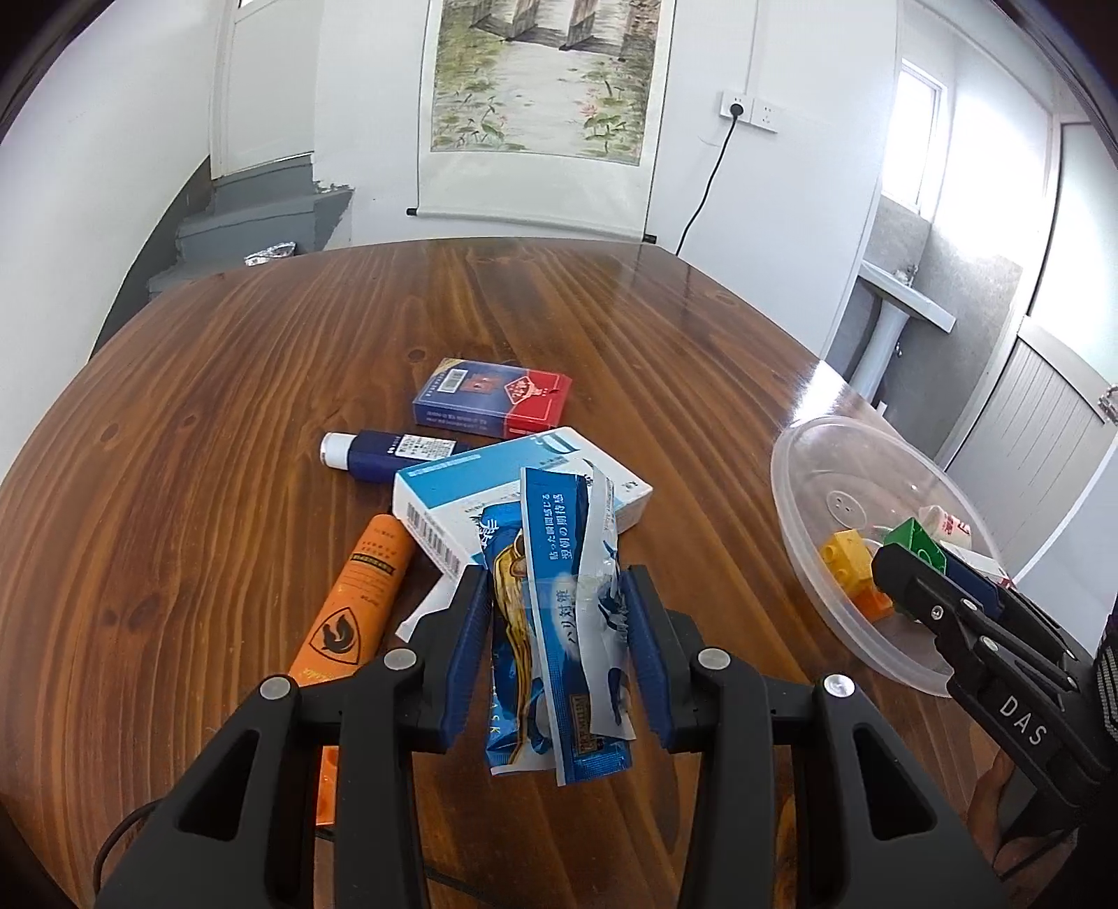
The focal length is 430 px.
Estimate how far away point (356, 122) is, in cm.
97.7
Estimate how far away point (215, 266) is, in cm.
117.6
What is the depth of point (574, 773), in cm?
8.3
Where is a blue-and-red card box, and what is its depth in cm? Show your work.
Position in the image: (467, 396)
Opposite edges: (423, 387), (561, 411)
Size in pixels = √((561 - 423)² + (411 - 387)²) = 140 px
True size ≈ 9.1 cm
Depth = focal length · true size / size in pixels = 430 · 9.1 / 140 = 27.9 cm
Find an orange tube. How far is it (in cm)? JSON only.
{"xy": [347, 629], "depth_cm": 14.6}
